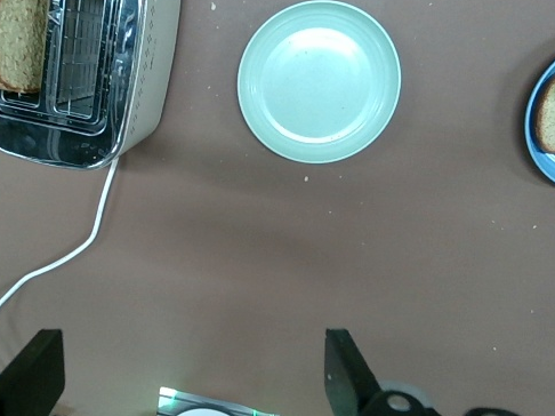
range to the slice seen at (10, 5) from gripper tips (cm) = 33.3
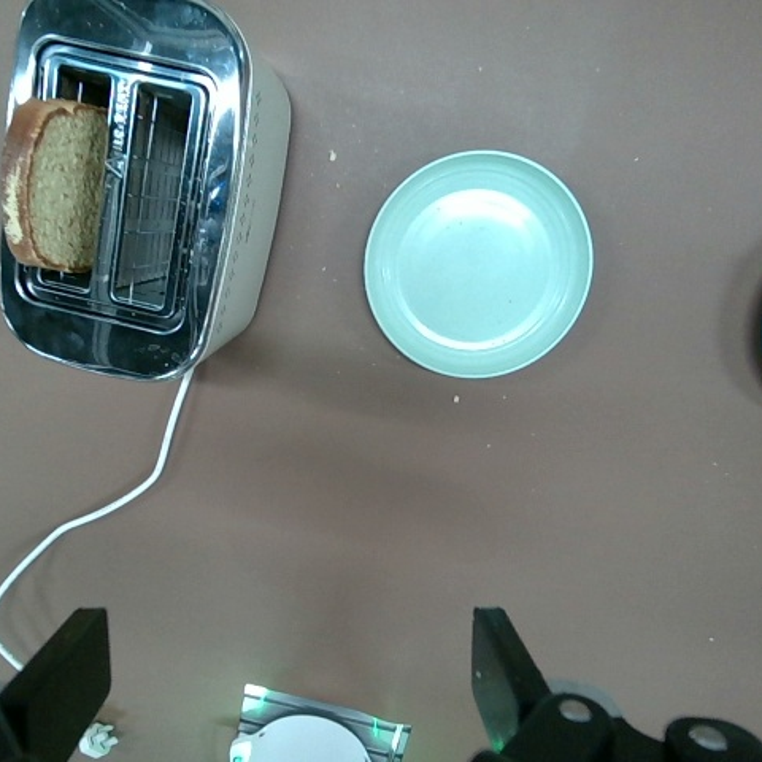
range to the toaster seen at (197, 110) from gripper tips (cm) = 32.2
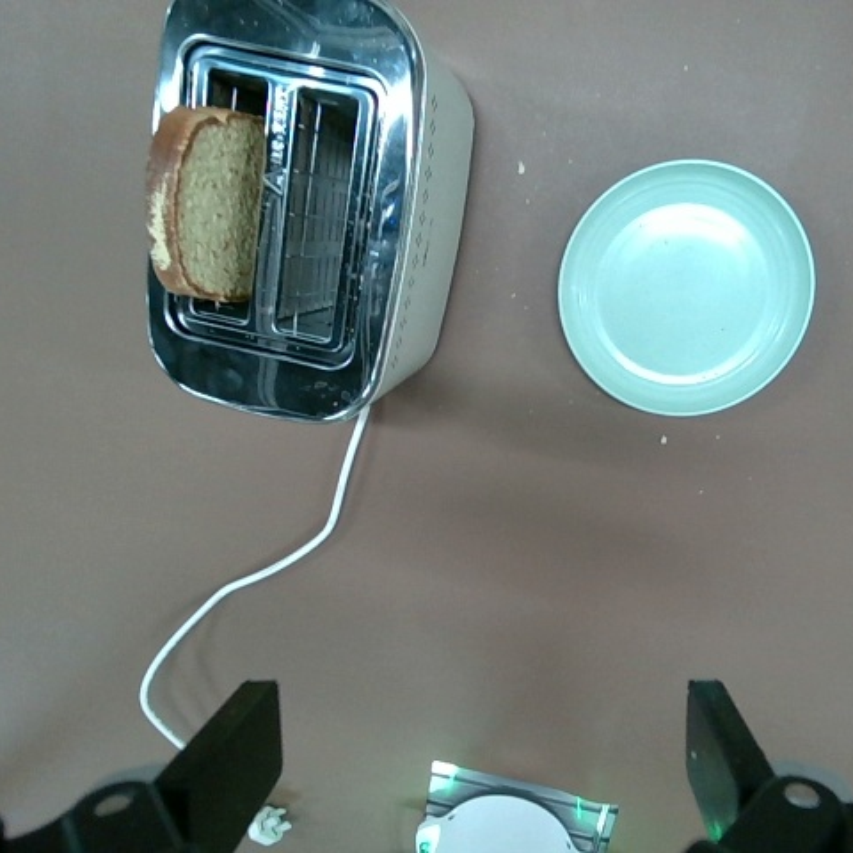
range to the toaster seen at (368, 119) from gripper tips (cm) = 32.6
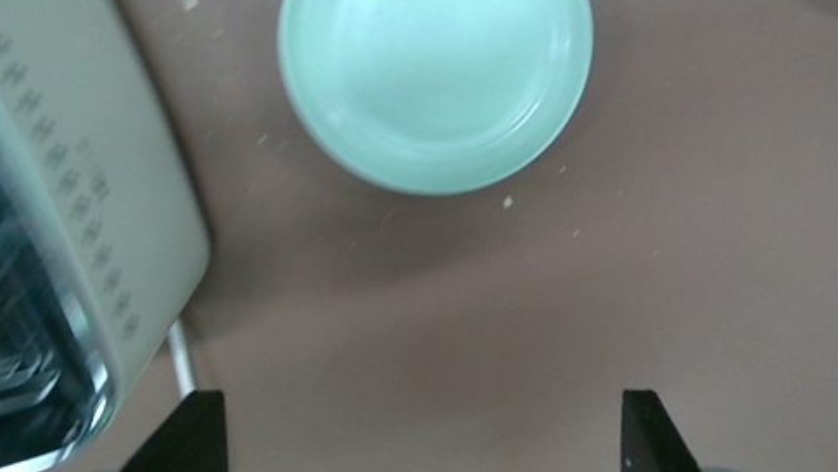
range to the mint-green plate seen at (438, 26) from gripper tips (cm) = 31.5
